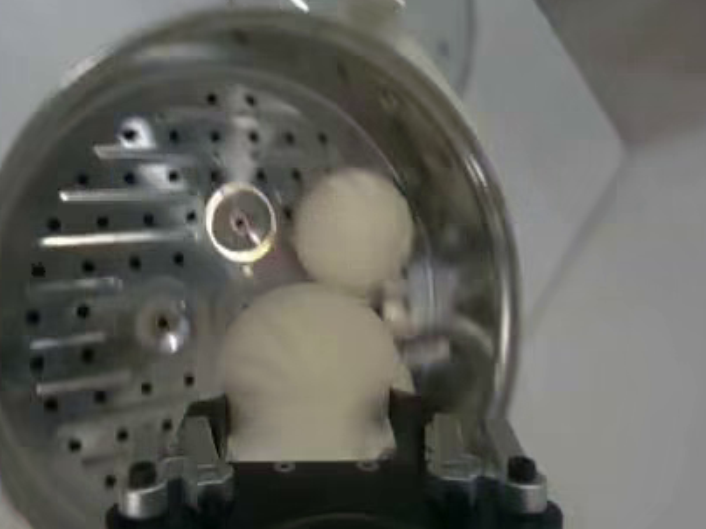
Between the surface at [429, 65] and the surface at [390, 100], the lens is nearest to the surface at [390, 100].
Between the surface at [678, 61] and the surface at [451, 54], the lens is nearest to the surface at [451, 54].
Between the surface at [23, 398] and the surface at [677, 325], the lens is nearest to the surface at [23, 398].
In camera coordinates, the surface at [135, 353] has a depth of 0.300 m.
